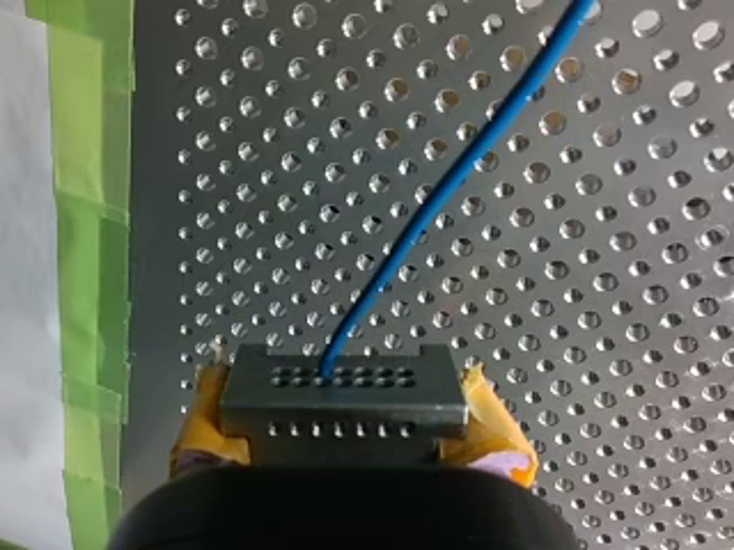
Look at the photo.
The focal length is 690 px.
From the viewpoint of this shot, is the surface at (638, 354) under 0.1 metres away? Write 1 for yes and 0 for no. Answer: 0
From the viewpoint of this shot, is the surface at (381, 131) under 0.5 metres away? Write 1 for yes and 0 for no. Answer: 1
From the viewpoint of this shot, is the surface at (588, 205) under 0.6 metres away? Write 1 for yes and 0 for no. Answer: 1
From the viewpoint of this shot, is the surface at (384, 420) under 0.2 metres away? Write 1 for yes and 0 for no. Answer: 1
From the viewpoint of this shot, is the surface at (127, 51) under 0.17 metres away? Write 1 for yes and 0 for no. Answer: 0
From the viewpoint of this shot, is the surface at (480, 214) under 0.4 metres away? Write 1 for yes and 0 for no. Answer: 1
